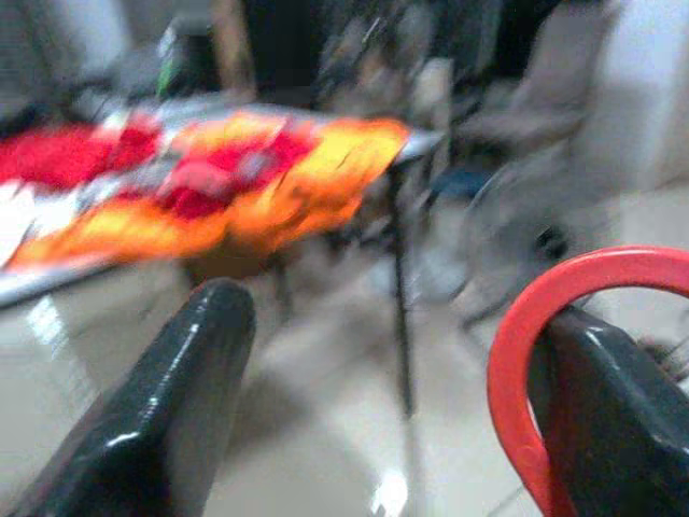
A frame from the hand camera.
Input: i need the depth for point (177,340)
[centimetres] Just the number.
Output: 7
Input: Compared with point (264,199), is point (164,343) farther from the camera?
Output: No
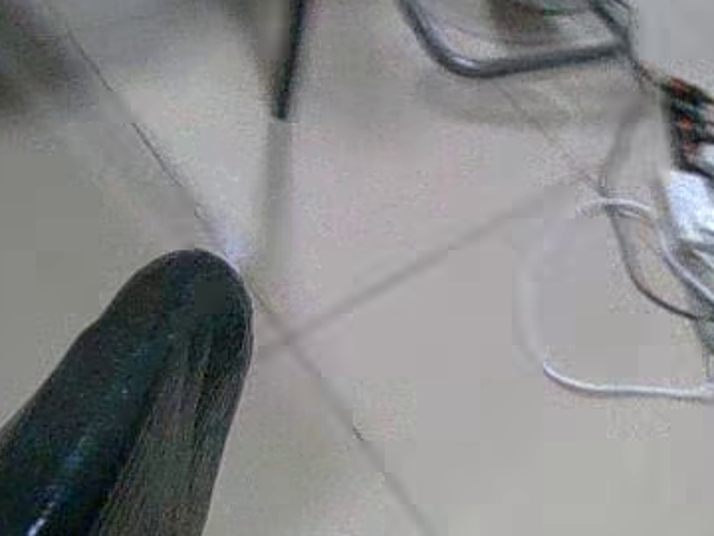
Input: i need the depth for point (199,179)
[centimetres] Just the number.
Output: 99
